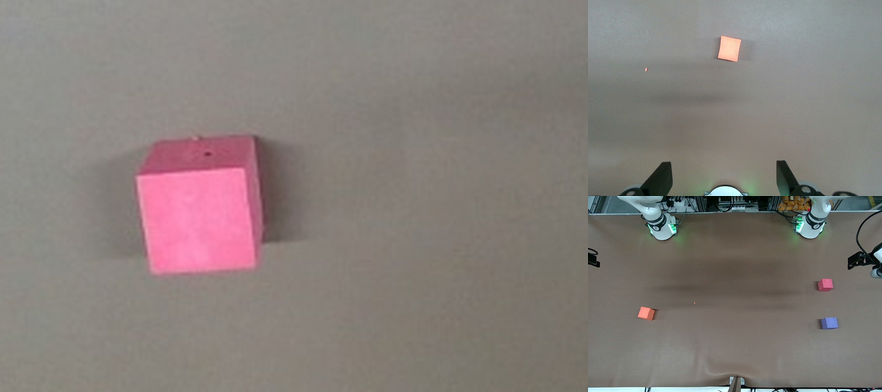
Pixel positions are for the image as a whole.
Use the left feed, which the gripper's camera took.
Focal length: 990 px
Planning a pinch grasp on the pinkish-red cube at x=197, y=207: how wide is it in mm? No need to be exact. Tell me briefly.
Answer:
Just about 67 mm.
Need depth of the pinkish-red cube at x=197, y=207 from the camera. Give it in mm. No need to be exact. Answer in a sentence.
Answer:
It's about 541 mm away.
